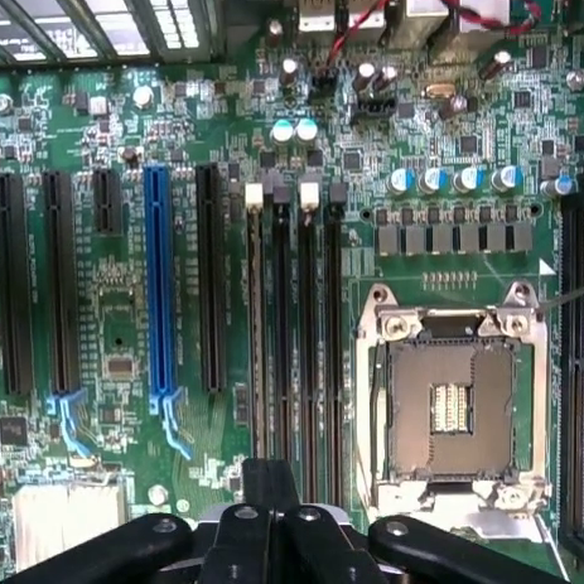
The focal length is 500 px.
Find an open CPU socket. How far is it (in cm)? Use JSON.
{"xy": [449, 414], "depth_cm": 20.2}
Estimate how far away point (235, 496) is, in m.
0.208
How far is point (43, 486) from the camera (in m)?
0.211
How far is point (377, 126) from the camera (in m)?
0.198
